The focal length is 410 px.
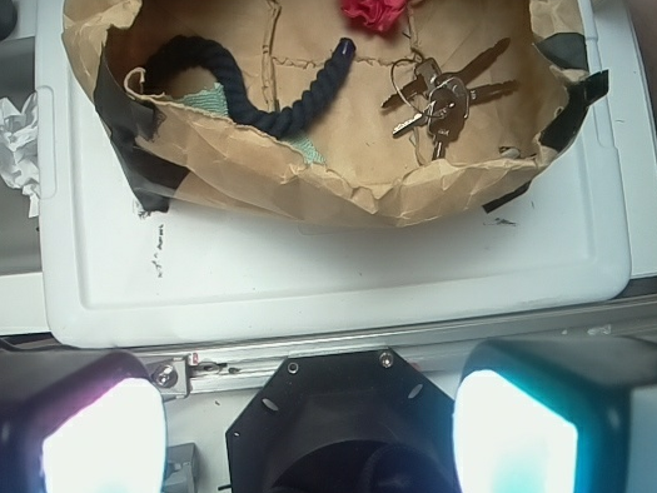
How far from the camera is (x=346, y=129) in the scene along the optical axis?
0.292m

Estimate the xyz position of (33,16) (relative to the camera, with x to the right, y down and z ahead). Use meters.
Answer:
(-0.233, -0.182, 0.286)

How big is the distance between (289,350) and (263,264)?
0.063m

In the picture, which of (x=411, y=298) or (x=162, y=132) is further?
(x=411, y=298)

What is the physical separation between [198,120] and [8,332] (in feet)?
0.807

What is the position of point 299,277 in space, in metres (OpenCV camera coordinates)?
(-0.020, 0.022, 0.290)

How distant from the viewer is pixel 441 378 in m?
0.297

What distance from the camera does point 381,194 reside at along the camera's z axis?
0.602 feet

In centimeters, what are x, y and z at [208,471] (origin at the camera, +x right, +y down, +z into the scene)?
(-8.4, 16.0, 28.5)

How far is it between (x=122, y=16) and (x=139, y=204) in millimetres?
143

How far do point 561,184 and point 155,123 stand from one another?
0.908 ft

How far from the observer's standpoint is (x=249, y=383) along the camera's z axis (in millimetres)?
288

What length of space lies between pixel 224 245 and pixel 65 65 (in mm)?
184

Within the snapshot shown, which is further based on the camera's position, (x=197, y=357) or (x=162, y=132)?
(x=197, y=357)

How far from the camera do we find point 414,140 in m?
0.294

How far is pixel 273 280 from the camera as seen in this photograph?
0.289 metres

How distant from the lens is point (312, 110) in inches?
10.93

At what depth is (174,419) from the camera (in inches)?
11.20

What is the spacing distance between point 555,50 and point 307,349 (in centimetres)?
22.5

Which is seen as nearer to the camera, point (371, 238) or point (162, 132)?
point (162, 132)

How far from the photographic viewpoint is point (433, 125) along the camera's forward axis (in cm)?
29.2
